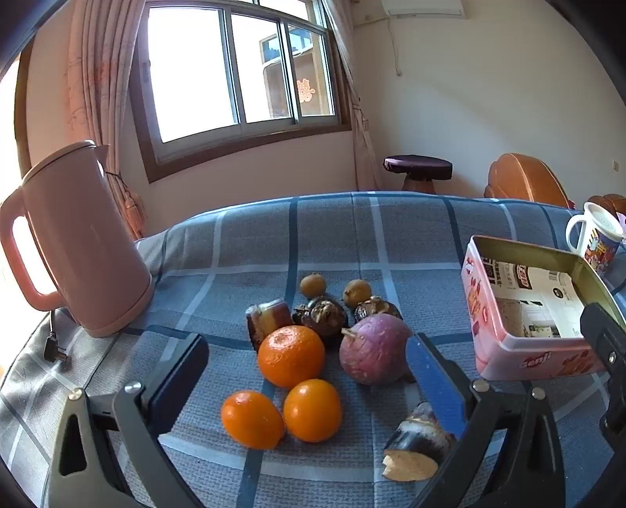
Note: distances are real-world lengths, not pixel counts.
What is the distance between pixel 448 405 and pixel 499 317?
103 millimetres

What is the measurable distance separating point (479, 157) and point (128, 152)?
8.614ft

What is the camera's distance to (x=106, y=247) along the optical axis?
0.210 m

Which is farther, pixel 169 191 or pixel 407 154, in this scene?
pixel 407 154

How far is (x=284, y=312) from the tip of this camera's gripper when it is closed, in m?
0.056

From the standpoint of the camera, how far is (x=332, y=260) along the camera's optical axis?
27.1cm

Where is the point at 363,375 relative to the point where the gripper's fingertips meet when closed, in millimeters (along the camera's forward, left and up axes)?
(1, -35, -31)

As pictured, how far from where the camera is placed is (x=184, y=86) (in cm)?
82.4

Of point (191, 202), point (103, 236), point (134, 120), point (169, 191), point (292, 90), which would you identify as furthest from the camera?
point (292, 90)

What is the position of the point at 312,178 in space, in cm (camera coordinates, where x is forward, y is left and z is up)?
(170.1, -4.4, 66.5)

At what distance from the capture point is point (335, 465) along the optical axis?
10.6 cm

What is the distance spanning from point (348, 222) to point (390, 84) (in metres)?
2.389

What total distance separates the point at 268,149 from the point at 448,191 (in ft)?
5.998

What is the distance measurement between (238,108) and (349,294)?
1346 mm

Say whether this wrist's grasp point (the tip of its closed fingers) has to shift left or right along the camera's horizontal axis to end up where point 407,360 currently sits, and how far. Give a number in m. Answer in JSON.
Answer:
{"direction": "right", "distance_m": 0.050}

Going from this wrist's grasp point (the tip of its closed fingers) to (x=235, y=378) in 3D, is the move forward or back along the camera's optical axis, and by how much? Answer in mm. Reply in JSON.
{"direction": "forward", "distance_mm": 38}

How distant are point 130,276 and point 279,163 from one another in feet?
4.367

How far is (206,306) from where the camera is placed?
0.789 ft

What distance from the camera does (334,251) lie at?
0.907 feet

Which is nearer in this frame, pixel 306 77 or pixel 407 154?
pixel 306 77

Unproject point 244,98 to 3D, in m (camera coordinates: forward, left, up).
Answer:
(1.150, 0.371, 1.025)

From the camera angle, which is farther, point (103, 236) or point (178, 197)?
point (178, 197)

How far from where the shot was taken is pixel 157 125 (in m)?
0.760

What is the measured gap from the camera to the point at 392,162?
169.4 centimetres

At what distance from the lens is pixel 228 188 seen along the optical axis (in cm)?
115.9

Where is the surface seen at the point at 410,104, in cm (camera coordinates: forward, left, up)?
(175.4, -100.9, 158.0)

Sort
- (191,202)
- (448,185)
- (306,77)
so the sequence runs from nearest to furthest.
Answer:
1. (191,202)
2. (306,77)
3. (448,185)
